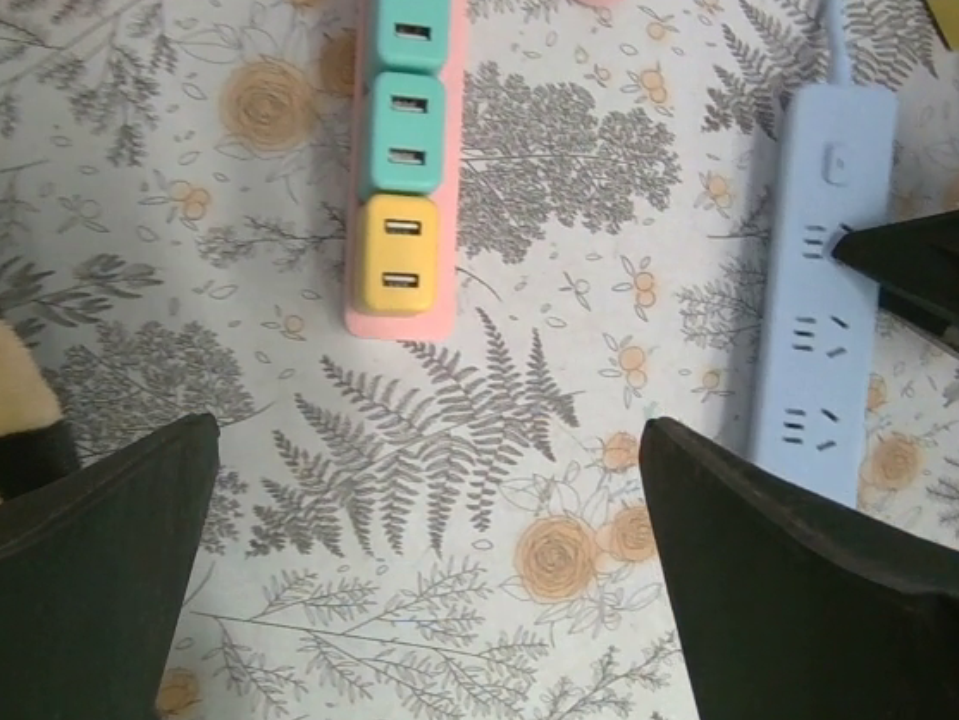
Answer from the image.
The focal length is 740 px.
Looking at this photo's reflection in a mirror, which side of the picture is the blue power strip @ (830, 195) on, left or right?
[1] right [2] left
Answer: 2
To nudge the blue power strip with the gripper, which way should the gripper head, left or right, from the camera's view?
[1] left [2] right
Answer: 2
